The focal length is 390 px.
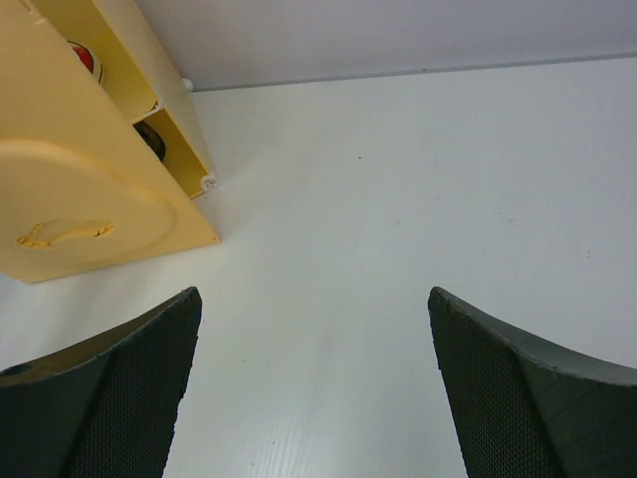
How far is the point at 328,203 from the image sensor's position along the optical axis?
0.556 meters

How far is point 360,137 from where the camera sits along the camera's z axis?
616 mm

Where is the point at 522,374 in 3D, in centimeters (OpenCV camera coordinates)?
(4.2, 2.8, 7.9)

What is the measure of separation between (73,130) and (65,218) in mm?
148

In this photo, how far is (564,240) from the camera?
437mm

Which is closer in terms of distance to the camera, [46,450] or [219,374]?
[46,450]

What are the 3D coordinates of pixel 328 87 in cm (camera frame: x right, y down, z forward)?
(2.2, -28.1, 71.4)

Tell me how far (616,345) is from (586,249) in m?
0.108

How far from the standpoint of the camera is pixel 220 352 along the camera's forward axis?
46.8cm

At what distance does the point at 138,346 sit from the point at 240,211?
1.658ft

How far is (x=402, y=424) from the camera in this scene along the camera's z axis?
0.376m

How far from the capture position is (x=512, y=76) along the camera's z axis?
0.610 meters

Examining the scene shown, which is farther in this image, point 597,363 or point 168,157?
point 168,157

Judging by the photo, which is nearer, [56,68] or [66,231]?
[56,68]

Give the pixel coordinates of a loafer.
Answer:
[152,139]

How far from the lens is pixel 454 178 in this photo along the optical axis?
20.67 inches

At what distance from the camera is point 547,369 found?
7.1cm

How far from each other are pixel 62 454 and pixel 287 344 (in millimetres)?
392
